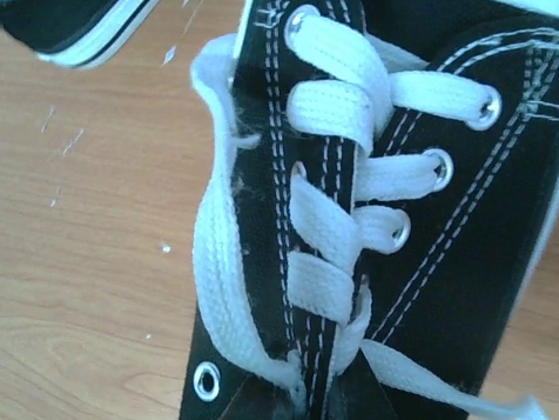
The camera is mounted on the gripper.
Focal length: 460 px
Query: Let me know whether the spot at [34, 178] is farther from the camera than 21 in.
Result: Nope
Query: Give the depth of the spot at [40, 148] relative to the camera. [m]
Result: 0.316 m
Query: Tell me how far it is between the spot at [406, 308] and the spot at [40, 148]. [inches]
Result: 11.6 in
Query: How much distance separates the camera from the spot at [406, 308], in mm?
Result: 97 mm
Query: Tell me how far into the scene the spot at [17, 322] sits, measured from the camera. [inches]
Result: 11.6 in
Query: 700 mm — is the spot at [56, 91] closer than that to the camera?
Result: Yep
